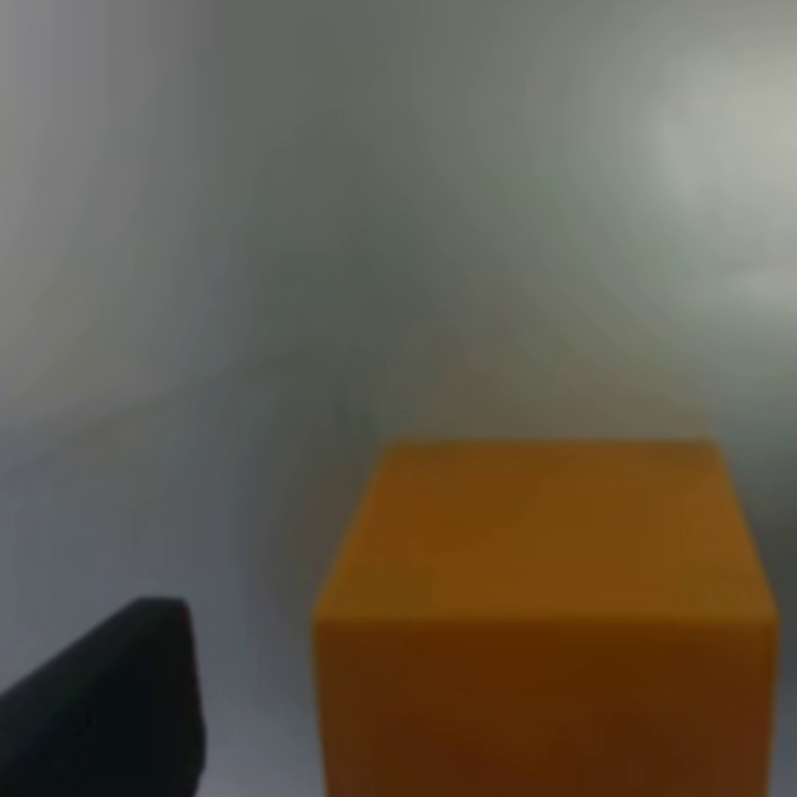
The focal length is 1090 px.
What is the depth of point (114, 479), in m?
0.155
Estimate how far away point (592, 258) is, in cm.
14.1
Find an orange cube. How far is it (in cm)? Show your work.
Location: (546, 625)
Edges: (315, 619), (778, 619)
Size in the image = 778 − 315 = 463 px
Real size ≈ 4.4 cm
Depth = focal length × real size ÷ size in the image = 1090 × 4.4 ÷ 463 = 10.4 cm
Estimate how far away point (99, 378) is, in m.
0.150
